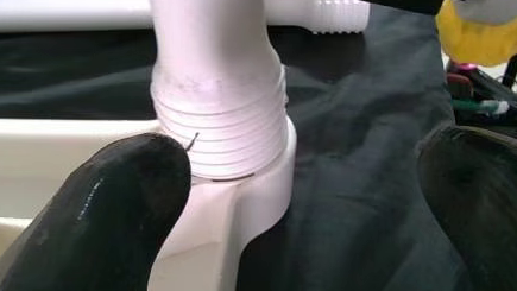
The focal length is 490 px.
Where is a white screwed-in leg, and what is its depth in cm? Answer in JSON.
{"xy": [219, 88], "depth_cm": 18.7}
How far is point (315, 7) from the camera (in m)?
0.366
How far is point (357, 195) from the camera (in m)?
0.255
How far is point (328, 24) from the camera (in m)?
0.373
